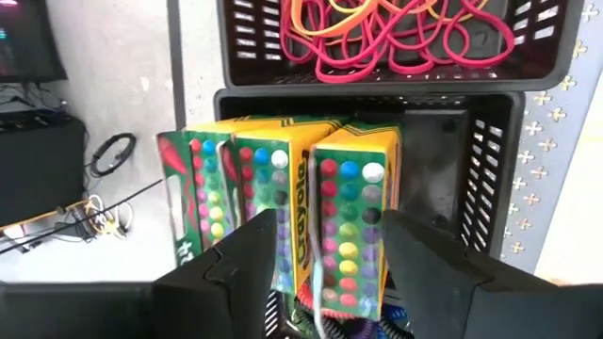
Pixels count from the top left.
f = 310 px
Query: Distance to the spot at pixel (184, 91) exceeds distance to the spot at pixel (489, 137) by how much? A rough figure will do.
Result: Around 1.4 metres.
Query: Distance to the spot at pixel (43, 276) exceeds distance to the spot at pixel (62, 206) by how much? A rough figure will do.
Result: Around 0.9 metres.
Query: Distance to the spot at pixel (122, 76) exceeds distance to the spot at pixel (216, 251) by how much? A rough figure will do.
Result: Around 1.6 metres.
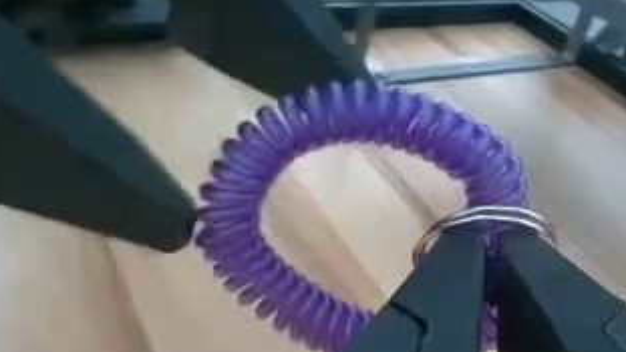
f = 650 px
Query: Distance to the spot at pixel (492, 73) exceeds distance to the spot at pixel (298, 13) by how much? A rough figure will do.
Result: Around 0.3 metres.
